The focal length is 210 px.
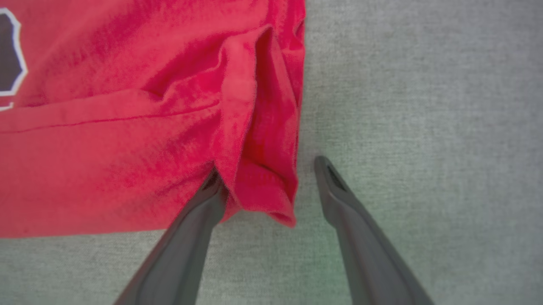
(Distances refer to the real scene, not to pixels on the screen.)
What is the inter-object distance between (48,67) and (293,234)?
139 millimetres

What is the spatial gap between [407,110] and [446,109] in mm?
20

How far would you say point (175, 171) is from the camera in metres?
0.094

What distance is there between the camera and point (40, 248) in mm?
107

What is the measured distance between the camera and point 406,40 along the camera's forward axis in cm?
9.5

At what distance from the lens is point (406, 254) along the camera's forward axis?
0.104 metres

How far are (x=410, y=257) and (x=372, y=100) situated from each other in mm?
82

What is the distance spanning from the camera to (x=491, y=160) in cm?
9.9

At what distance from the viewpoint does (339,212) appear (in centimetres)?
7.7

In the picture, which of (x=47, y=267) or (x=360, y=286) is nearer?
(x=360, y=286)

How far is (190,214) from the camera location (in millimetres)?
72

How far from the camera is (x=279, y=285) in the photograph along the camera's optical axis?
107 millimetres

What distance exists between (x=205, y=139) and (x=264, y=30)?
0.053 metres

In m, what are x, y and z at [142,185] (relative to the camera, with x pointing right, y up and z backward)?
(-0.058, -0.016, -0.093)

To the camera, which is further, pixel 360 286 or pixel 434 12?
pixel 434 12

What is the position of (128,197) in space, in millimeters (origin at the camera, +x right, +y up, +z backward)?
(-65, -22, -94)

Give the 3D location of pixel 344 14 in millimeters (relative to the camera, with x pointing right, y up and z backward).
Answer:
(34, 63, -94)

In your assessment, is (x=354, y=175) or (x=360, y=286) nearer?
(x=360, y=286)

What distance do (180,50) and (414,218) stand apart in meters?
0.135

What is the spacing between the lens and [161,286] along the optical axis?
2.15 inches

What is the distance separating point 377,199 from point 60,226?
15.6cm
